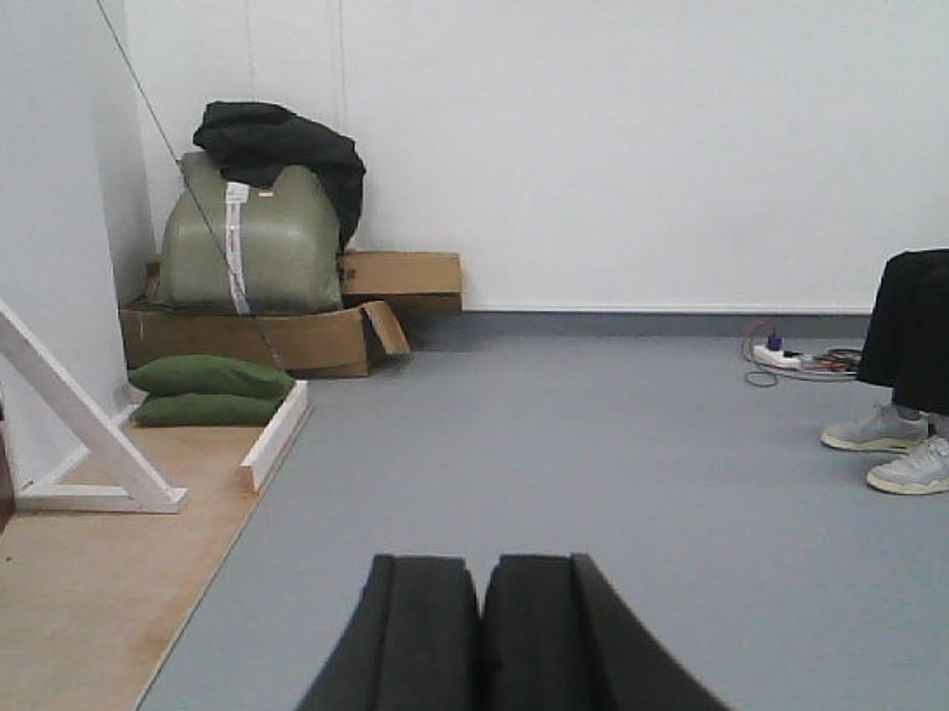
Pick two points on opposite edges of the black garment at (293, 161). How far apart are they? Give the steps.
Physical size ≈ 62.1 cm
Endpoints: (205, 109), (360, 201)
Apparent size = √((360 - 205)² + (201 - 109)²) = 180 px
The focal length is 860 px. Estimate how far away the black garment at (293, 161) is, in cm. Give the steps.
Distance = focal length · physical size / apparent size = 860 · 62.1 / 180 = 296.7 cm
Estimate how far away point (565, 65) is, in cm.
317.6
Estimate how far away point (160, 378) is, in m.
2.541
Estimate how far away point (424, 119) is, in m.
3.258
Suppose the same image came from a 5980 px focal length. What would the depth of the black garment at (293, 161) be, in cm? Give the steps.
Distance = focal length · physical size / apparent size = 5980 · 62.1 / 180 = 2063.1 cm
